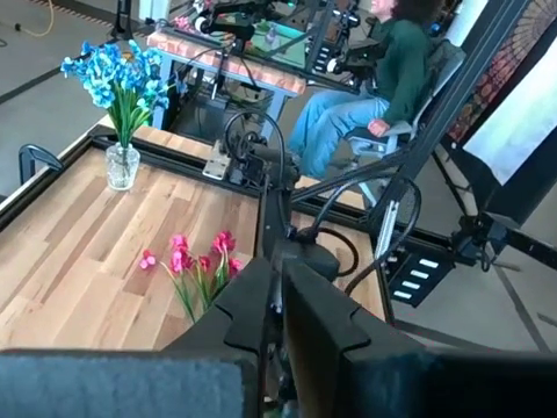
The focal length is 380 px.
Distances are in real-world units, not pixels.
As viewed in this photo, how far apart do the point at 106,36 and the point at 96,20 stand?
528mm

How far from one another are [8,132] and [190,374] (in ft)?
8.899

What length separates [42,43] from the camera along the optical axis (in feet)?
10.610

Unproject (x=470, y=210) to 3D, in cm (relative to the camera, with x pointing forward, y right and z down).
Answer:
(330.5, 160.2, 1.5)

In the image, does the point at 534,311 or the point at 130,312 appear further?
the point at 534,311

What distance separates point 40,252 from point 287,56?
1.698 meters

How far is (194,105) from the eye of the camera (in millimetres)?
2774

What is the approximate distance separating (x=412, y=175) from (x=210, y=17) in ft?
4.489

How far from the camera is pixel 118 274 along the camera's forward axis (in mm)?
625

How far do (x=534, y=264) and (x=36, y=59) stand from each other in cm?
424.9

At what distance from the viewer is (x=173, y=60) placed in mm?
1802

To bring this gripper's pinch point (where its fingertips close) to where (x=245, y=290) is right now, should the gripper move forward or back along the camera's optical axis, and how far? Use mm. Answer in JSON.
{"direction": "back", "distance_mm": 30}

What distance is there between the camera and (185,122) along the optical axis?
2.559 metres

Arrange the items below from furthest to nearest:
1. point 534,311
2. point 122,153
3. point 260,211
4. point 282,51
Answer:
point 534,311
point 282,51
point 122,153
point 260,211

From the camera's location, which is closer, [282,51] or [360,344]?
[360,344]

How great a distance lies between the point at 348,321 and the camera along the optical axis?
0.228 ft

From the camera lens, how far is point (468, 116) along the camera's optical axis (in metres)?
3.475

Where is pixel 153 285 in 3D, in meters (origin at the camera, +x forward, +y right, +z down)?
(0.633, -0.217, 0.132)

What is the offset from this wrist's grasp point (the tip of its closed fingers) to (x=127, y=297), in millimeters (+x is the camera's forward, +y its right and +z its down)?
(486, -250, 126)

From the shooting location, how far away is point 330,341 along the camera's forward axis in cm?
6.4

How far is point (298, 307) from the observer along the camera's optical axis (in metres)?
0.082

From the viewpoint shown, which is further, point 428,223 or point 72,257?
point 428,223

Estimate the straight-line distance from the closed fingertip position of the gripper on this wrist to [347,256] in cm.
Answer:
78.6

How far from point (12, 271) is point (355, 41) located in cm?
168.2

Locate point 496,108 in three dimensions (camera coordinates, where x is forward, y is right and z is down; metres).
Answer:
(3.013, 1.647, -0.765)

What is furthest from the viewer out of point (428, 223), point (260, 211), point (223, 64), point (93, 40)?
point (93, 40)

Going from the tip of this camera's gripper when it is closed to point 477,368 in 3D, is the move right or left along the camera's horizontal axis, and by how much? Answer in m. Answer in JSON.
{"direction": "right", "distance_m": 0.019}
